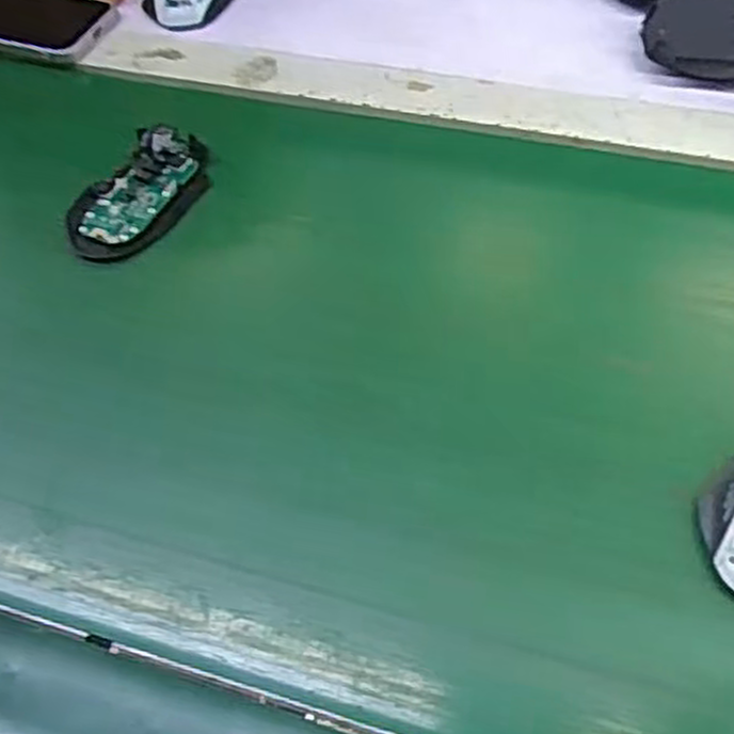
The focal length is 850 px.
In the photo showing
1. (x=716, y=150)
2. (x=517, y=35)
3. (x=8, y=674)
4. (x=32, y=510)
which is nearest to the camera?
(x=8, y=674)

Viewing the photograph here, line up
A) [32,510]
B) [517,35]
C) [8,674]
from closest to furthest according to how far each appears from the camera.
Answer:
[8,674] < [32,510] < [517,35]

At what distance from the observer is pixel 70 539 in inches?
17.82

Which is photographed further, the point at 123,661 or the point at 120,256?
the point at 120,256

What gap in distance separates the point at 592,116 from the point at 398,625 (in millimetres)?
384

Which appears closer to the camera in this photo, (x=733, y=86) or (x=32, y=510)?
(x=32, y=510)

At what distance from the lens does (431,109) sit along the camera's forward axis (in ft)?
2.031

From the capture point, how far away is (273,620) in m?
0.420

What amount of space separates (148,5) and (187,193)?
0.760 ft

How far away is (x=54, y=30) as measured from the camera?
717mm

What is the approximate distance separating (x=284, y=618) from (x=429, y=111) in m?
0.378

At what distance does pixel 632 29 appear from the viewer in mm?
641

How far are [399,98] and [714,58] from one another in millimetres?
224

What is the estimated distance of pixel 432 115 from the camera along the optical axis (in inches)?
24.30

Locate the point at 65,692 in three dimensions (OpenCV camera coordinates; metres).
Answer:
(-0.139, 0.151, 0.404)

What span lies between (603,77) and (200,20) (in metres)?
0.332

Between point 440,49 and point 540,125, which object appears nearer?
point 540,125

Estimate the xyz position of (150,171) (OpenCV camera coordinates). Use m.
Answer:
(-0.149, -0.136, 0.599)

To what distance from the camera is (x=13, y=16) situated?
729 mm

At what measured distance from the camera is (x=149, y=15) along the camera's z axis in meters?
0.724

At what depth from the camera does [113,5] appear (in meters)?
0.737

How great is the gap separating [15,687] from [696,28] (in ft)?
1.906

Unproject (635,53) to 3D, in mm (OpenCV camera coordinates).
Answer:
(203, -237, 630)
